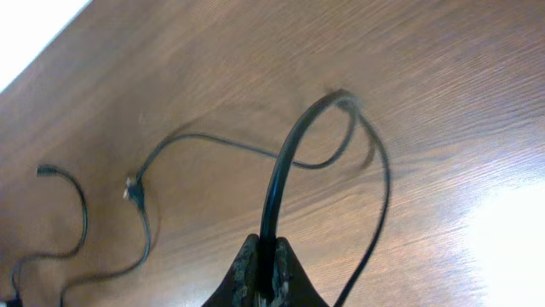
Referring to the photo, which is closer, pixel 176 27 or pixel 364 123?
pixel 364 123

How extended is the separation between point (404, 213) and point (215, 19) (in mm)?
330

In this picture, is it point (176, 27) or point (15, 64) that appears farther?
point (15, 64)

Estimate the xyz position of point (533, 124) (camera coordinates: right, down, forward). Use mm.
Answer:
(252, -27, 262)

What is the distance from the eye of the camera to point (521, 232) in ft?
0.90

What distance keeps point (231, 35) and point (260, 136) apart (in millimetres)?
134

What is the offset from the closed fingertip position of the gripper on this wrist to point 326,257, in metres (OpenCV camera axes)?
(0.071, 0.097, 0.249)

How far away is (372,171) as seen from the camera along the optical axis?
315 millimetres

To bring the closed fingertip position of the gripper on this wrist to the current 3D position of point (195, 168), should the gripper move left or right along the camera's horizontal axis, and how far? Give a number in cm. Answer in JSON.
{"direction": "left", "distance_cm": 10.6}

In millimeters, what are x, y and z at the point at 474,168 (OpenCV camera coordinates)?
(210, 16, 281)

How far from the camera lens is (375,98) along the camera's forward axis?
0.30 metres

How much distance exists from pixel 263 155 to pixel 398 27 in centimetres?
20.8

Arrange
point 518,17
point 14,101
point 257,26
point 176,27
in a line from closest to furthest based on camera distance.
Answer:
point 518,17 < point 257,26 < point 176,27 < point 14,101

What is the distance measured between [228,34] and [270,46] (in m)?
0.06

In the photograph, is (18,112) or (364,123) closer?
(364,123)

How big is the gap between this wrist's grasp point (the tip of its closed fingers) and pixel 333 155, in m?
0.25

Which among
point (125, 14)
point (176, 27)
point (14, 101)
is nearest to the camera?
point (176, 27)

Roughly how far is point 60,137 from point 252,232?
14.97 inches

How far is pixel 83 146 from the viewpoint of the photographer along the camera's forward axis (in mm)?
460

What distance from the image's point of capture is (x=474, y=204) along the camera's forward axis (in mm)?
285

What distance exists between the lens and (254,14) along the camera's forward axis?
338mm

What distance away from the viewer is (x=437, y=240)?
30.1 centimetres

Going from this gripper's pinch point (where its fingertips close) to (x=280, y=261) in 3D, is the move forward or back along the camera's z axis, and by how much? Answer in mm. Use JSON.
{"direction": "back", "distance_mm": 22}

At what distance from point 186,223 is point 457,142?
36.0 cm

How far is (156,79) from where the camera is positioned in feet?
1.30

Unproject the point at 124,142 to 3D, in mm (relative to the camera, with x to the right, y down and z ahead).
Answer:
(-227, -15, 429)

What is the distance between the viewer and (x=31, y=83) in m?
0.48
